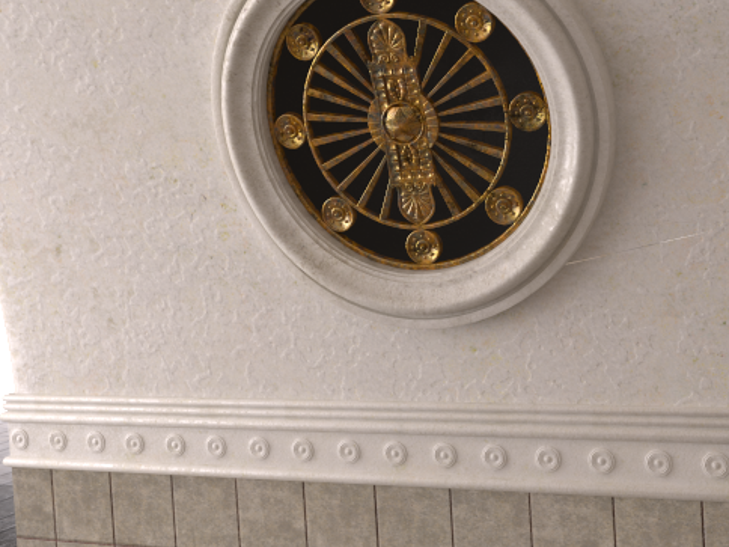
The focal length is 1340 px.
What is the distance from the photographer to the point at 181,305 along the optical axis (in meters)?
4.40

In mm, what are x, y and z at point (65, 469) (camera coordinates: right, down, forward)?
(-1047, 685, 4667)

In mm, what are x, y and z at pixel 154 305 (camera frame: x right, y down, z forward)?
(-701, 105, 4440)

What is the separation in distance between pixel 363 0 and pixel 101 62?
3.12 feet

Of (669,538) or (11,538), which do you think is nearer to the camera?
(669,538)

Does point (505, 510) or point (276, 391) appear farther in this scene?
point (276, 391)

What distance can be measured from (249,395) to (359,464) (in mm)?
439

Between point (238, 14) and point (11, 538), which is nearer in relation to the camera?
point (238, 14)

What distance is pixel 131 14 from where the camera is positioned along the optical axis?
13.3 feet

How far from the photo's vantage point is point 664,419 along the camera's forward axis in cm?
378

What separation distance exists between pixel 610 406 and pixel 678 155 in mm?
747

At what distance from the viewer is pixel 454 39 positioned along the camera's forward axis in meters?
4.23

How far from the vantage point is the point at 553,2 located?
349 cm

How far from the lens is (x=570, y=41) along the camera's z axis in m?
3.54

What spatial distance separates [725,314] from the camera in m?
3.68

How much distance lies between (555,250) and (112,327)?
5.25 ft

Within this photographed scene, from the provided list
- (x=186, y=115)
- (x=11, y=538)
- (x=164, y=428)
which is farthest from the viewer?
(x=11, y=538)

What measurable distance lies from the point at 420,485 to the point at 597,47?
1433mm

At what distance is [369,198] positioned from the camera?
4325 mm

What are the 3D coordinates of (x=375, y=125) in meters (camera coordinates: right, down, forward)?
(0.03, -0.43, 3.89)

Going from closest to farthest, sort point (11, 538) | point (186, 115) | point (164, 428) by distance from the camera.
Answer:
point (186, 115) < point (164, 428) < point (11, 538)

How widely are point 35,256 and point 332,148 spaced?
1.12 metres

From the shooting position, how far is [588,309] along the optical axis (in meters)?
3.84
